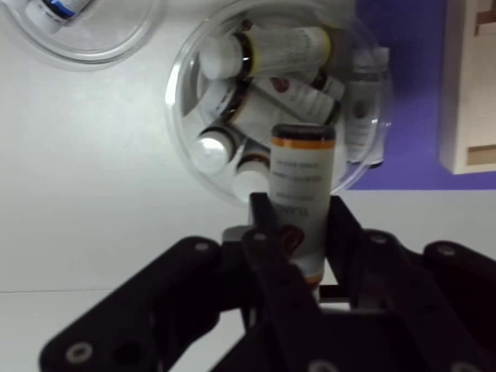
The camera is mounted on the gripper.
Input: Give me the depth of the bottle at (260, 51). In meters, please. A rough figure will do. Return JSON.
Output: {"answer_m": 0.21}
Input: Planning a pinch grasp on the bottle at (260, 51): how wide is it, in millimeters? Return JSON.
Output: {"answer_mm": 24}
